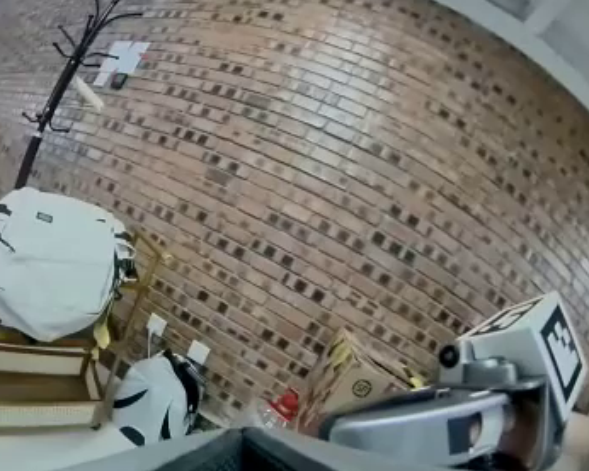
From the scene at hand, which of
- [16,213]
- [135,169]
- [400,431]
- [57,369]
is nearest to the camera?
[400,431]

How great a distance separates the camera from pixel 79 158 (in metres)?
1.143

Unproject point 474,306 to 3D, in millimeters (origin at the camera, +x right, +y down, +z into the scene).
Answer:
(729, 242, 938)

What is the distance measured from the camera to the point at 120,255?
2.016 ft

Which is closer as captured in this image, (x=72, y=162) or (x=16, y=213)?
(x=16, y=213)

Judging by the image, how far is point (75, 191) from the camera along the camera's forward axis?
1.121 meters

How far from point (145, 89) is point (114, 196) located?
575mm

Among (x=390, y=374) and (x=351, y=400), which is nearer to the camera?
(x=351, y=400)

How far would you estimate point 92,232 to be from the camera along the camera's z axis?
0.576m

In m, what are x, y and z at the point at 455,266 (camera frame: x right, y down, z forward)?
(0.629, 0.090, 0.961)

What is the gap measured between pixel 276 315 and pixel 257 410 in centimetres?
37.6

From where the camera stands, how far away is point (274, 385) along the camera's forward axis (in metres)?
0.942

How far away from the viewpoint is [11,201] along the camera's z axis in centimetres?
46.2

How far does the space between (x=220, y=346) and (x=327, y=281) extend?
52.3 centimetres

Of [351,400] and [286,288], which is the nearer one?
[351,400]

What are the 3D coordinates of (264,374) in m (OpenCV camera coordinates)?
(-0.109, 0.573, 0.949)

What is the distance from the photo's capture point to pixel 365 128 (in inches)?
41.07

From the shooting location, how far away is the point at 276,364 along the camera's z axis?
37.49 inches

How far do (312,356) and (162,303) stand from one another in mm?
698

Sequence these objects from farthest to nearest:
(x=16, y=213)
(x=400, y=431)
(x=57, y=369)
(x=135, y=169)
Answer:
(x=135, y=169) > (x=57, y=369) > (x=16, y=213) > (x=400, y=431)

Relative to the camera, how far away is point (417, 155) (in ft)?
3.340

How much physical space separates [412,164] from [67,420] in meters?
1.614

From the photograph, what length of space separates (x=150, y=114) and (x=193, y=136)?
29.0 cm
